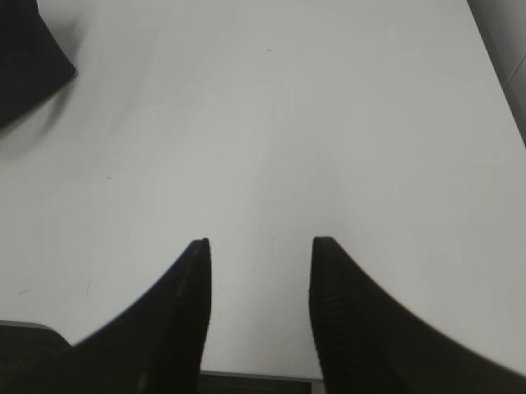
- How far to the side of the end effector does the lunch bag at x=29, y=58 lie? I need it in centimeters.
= left 22.6
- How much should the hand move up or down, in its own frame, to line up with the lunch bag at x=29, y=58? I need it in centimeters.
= up 1.7
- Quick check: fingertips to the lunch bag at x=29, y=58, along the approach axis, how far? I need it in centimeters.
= 32.9
